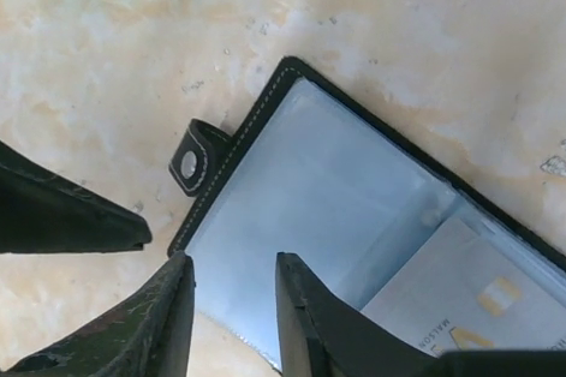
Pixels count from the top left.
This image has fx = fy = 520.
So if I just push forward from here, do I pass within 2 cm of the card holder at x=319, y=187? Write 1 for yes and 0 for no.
0
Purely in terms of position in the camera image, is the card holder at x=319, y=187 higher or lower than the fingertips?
higher
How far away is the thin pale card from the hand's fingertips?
roughly 7.4 cm
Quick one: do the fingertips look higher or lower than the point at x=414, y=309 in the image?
higher
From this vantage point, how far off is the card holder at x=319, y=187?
roughly 18.7 cm
